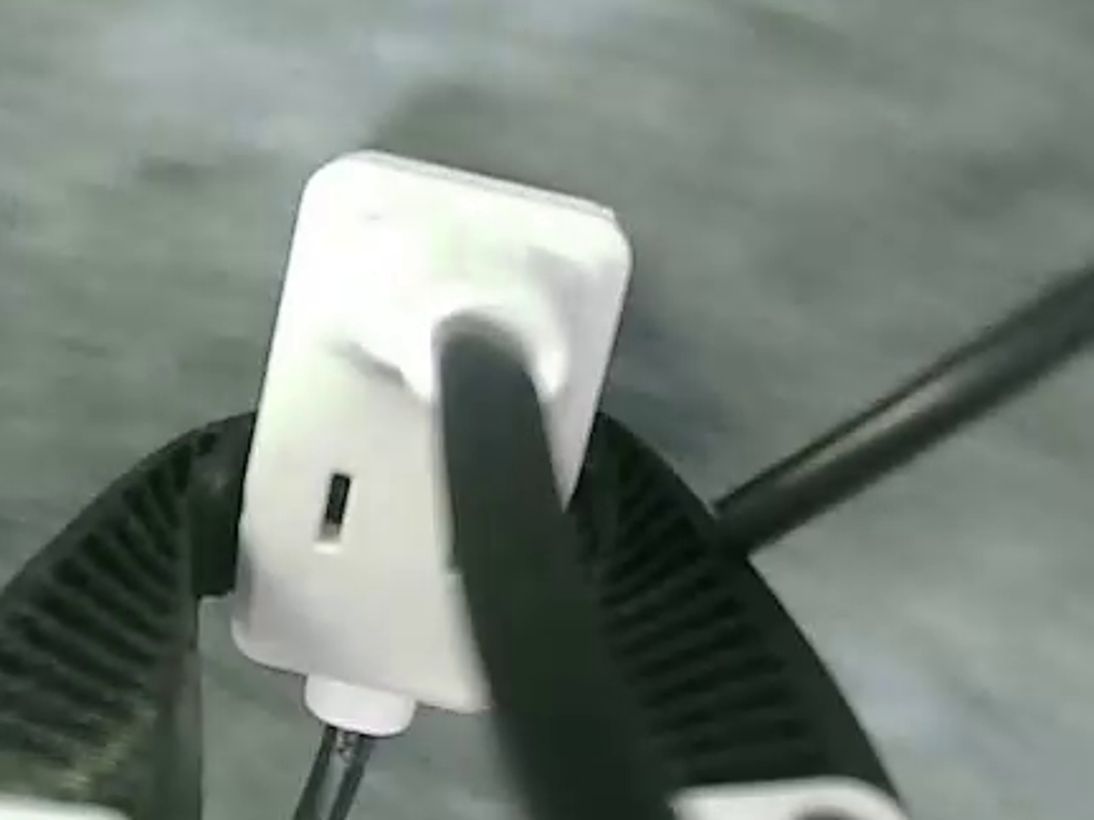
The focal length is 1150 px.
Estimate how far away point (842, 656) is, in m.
0.150
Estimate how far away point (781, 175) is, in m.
0.139
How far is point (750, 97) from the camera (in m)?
0.138
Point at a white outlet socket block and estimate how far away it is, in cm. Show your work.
Pixel: (383, 398)
Endpoints: (351, 726), (479, 177)
Apparent size = √((479 − 351)² + (726 − 177)²) = 564 px
Actual size ≈ 5.9 cm
Depth = focal length × actual size / apparent size = 1150 × 5.9 / 564 = 12.0 cm
